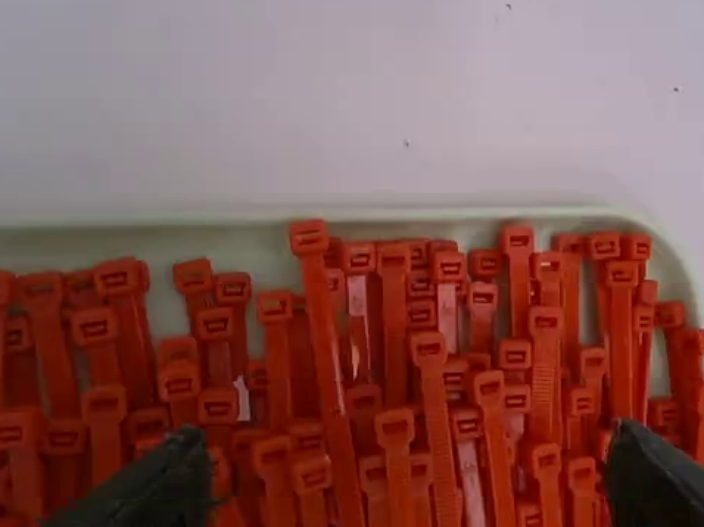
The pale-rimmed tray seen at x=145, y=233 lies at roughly 15 cm from the camera.
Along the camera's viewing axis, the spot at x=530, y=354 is 16 cm out.
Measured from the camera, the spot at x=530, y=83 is 19 cm away.
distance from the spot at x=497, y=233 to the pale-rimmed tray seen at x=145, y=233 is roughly 10 cm
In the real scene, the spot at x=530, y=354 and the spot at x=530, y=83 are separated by 9 cm, point to point.
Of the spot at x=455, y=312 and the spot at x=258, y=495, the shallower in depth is the spot at x=258, y=495.
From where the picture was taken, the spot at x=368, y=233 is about 16 cm away.
